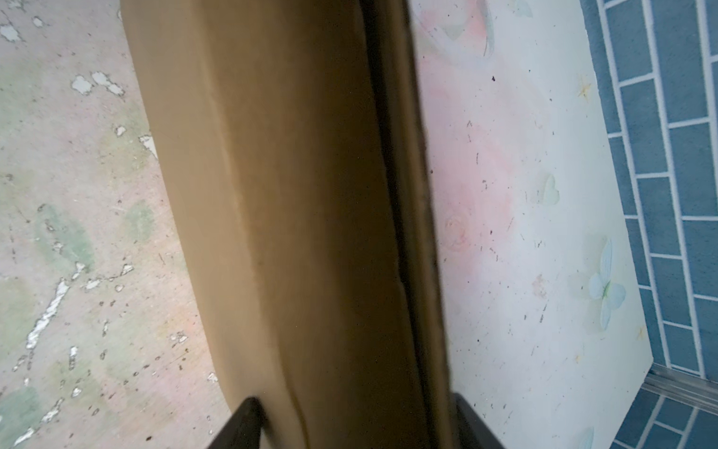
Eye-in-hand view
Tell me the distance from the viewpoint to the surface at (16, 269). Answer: 5.7 in
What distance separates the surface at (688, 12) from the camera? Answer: 14.3 in
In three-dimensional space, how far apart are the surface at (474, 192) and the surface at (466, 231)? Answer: 1.4 in
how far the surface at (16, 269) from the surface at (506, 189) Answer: 14.6 in
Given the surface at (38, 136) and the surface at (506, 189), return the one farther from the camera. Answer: the surface at (506, 189)
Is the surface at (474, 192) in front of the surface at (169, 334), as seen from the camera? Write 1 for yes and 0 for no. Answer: 0
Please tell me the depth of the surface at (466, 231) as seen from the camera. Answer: 12.1 in
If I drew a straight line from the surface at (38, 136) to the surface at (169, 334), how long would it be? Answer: 4.4 in
